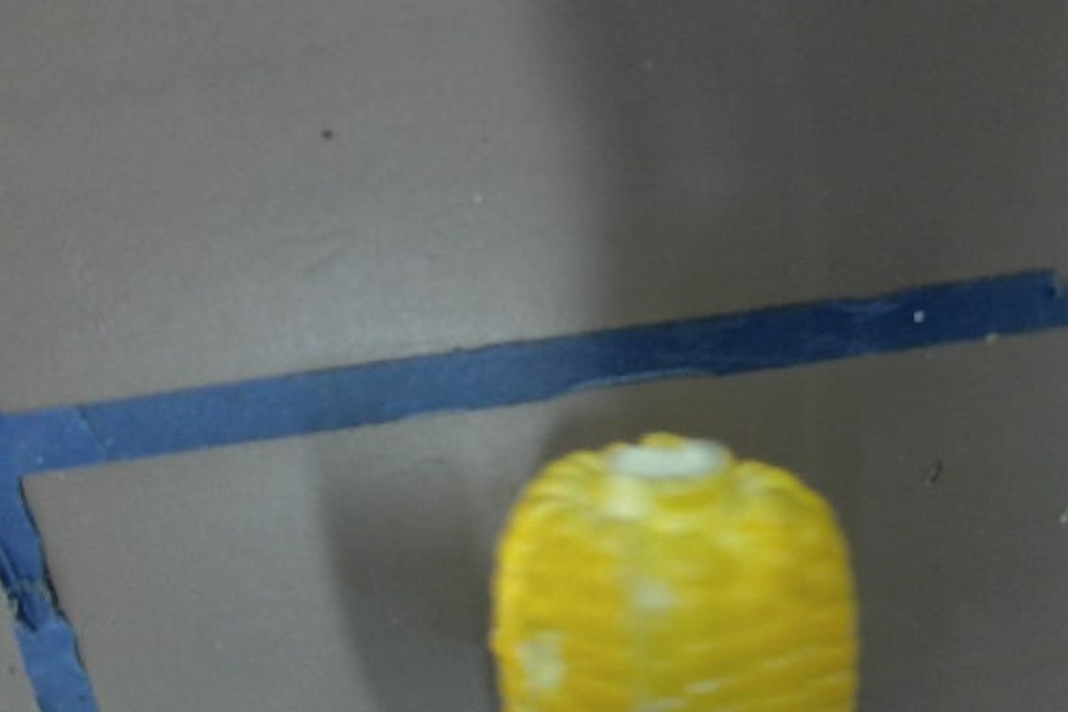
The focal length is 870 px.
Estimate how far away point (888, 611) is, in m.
0.16
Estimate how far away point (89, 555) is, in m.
0.14
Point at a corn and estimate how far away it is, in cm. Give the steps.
Position in the image: (676, 647)
Edge pixels: (500, 667), (854, 667)
Size in pixels = 854 - 500 = 354 px
True size ≈ 4.9 cm
Depth = focal length × true size / size in pixels = 870 × 4.9 / 354 = 12.0 cm
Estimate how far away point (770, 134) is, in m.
0.13
